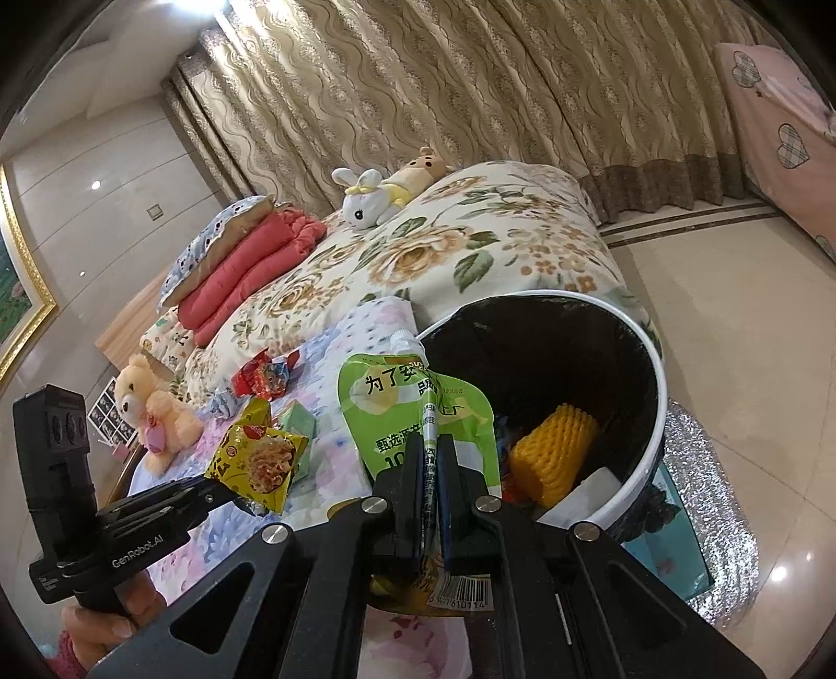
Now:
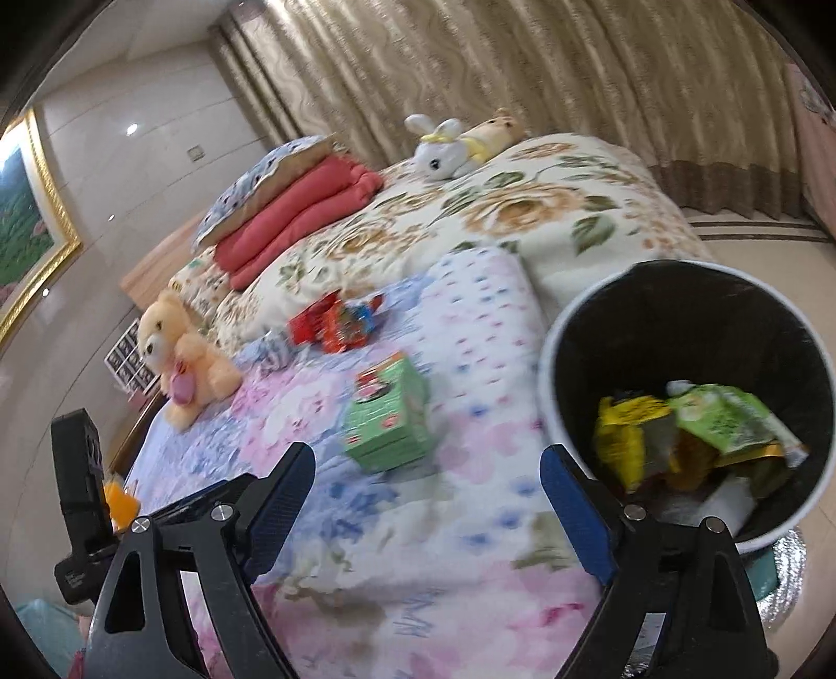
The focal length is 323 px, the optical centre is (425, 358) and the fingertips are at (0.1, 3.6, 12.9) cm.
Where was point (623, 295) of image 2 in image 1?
[459, 334]
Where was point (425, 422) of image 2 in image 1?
[309, 452]
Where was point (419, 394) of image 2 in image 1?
[308, 432]
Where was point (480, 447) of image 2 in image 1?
[341, 468]
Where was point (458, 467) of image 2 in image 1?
[327, 484]
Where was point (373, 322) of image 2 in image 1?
[291, 374]
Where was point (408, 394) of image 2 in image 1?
[294, 433]
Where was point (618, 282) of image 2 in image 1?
[445, 325]
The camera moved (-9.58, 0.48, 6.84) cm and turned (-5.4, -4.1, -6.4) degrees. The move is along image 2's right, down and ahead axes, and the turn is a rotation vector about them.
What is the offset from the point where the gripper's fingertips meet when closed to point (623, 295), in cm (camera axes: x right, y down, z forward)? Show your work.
In image 1: (459, 334)
Lens distortion: too large to triangulate
Estimated depth: about 19.7 cm
Right of the camera: about 14.3 cm
Down from the camera: about -4.5 cm
Offset = (right, down, depth) - fingertips = (14.3, -4.5, 19.7) - (0.1, 3.6, 12.9) = (14.2, -8.1, 6.8) cm
If I closed now, would that point be between the fingertips? no
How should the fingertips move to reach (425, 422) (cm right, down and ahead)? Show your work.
In image 1: (309, 452)
Lens distortion: too large to triangulate
Estimated depth: about 22.1 cm
Right of the camera = (x - centre x) * depth / focal length = (425 - 425) * 22.1 / 323 = 0.0 cm
Down from the camera = (y - centre y) * depth / focal length = (422 - 358) * 22.1 / 323 = 4.4 cm
Offset = (right, down, depth) - fingertips = (0.0, 4.4, 22.1) - (0.1, 3.6, 12.9) = (-0.1, 0.8, 9.2) cm
If I closed now, would that point be between the fingertips? no
